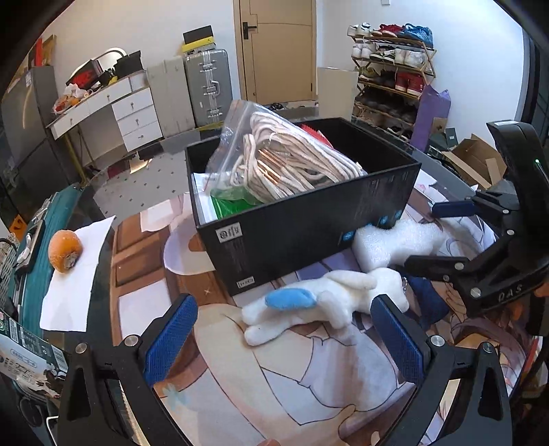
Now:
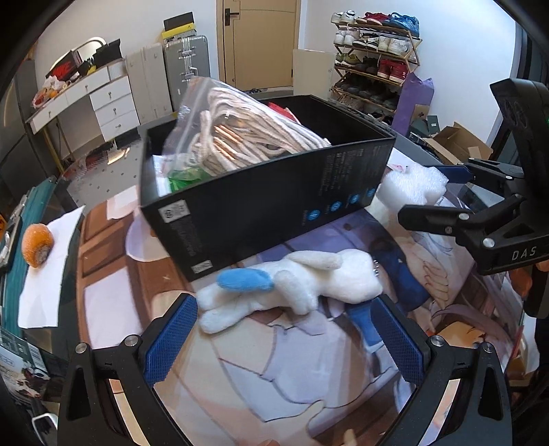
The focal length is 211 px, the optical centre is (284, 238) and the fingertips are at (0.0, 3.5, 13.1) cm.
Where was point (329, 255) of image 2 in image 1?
[365, 276]
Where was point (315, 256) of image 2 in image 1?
[352, 276]
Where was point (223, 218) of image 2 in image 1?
[271, 239]
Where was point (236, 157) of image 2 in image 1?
[279, 181]
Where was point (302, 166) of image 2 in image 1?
[342, 193]
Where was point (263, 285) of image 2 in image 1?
[306, 303]
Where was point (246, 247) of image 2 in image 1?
[286, 265]
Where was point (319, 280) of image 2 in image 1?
[355, 298]
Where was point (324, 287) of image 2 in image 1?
[359, 304]
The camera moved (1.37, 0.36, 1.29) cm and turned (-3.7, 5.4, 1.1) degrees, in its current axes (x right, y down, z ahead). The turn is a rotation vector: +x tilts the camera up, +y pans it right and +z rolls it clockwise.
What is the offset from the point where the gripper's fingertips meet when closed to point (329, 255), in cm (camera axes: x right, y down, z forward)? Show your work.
In image 1: (365, 276)
Lens distortion: too large to triangulate
Estimated depth ~ 12.0 cm
Right of the camera = (x - centre x) * depth / focal length = (329 - 284) * 12.0 / 211 = 2.6 cm
Down from the camera = (y - centre y) * depth / focal length = (255 - 238) * 12.0 / 211 = 1.0 cm
Offset = (right, down, depth) - fingertips = (2.6, 1.0, 12.0) - (0.0, 3.5, 13.1) = (2.6, -2.5, -1.1) cm
Between the fingers? no
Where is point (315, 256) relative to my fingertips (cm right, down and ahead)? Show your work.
In image 1: (352, 276)
Lens distortion: too large to triangulate
Estimated depth ~ 12.2 cm
Right of the camera = (x - centre x) * depth / focal length = (315 - 284) * 12.2 / 211 = 1.8 cm
Down from the camera = (y - centre y) * depth / focal length = (256 - 238) * 12.2 / 211 = 1.0 cm
Offset = (right, down, depth) - fingertips = (1.8, 1.0, 12.2) - (0.0, 3.5, 13.1) = (1.8, -2.5, -0.9) cm
Between the fingers? no
